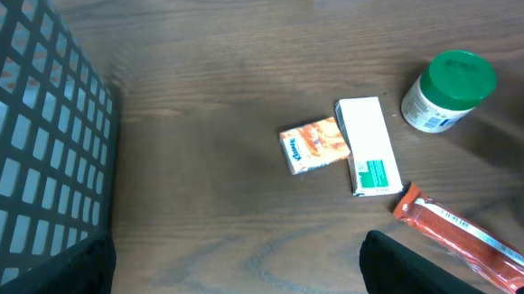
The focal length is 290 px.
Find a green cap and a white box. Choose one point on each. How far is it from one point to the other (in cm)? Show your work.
Green cap: at (458, 78), depth: about 31.4 cm
White box: at (376, 179), depth: about 34.1 cm
Difference across the image: about 13.7 cm
Depth difference = 34.1 - 31.4 = 2.7 cm
Total distance = sqrt(difference across the image^2 + depth difference^2) = sqrt(13.7^2 + 2.7^2) = 14.0 cm
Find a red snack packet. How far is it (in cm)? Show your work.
Location: (492, 258)
Opposite edges: (457, 253), (476, 225)
Span in pixels = sqrt((476 - 457)^2 + (253 - 225)^2) = 34 px
Real span: about 3.7 cm
Depth = focal length * real span / span in pixels = 290 * 3.7 / 34 = 31.6 cm
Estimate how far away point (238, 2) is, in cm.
51.0
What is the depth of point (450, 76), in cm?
31.6
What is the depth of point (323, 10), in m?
0.48
